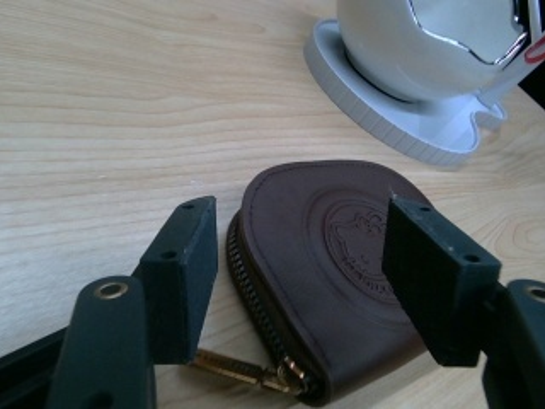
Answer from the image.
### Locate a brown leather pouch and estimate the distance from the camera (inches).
x=331, y=263, 5.3 inches

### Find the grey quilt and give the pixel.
Not in this picture

